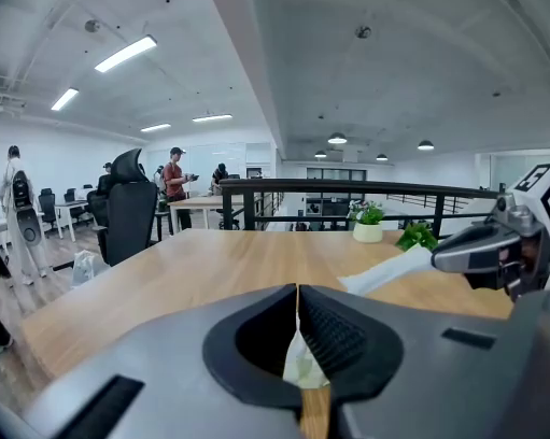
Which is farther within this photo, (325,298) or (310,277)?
(310,277)

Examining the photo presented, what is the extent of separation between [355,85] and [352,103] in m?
0.856

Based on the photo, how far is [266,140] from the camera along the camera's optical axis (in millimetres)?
5123

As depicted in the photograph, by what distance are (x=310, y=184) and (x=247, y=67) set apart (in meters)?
1.401

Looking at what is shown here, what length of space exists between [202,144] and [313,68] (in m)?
4.119

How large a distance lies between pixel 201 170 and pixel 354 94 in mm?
5228

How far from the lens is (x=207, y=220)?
2.851 meters

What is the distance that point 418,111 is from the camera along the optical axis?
10.447 ft

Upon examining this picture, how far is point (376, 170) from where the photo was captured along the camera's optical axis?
267.30 inches

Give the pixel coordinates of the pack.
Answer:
(304, 365)

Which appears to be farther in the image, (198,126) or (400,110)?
(198,126)

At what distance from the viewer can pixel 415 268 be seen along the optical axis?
148 millimetres

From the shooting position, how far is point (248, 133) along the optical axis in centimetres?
503.2

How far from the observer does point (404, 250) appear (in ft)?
1.665

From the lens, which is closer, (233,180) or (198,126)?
(233,180)

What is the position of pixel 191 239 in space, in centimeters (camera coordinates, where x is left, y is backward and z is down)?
(37.7, -70.5, 9.3)

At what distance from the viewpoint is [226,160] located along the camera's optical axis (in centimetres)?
519.4

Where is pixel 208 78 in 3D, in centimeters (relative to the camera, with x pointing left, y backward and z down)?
(173.6, -303.1, -336.9)
